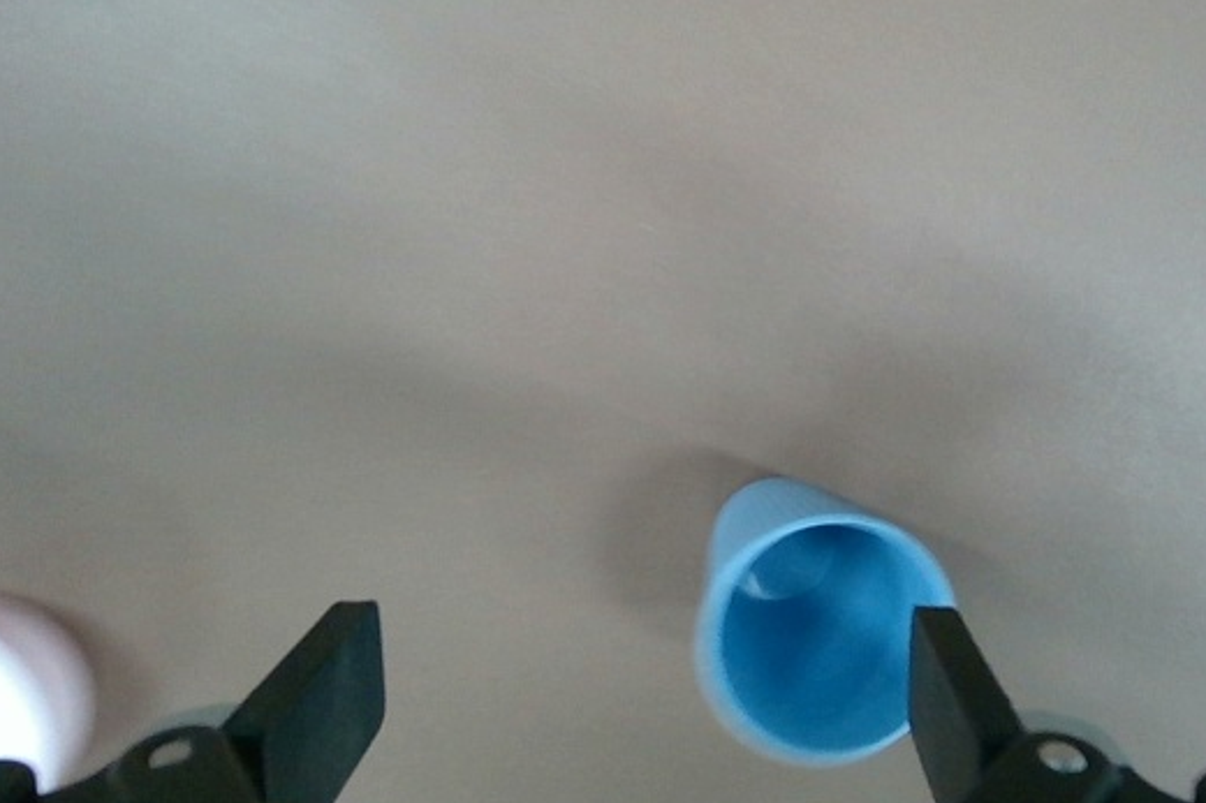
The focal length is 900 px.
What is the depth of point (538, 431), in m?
0.379
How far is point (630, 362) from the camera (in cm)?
38.0
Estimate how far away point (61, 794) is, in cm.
10.5
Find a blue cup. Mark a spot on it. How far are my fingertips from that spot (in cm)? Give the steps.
Where the fingertips would meet: at (645, 659), depth ≈ 16.4 cm
Blue cup: at (815, 586), depth ≈ 38.0 cm
Ahead = object depth - fingertip depth = 38.0 - 16.4 = 21.6 cm
Right of the fingertips ≈ 5.9 cm
Down from the fingertips ≈ 5.1 cm
Total distance = √(ahead² + right² + down²) = √(21.6² + 5.9² + 5.1²) = 23.0 cm
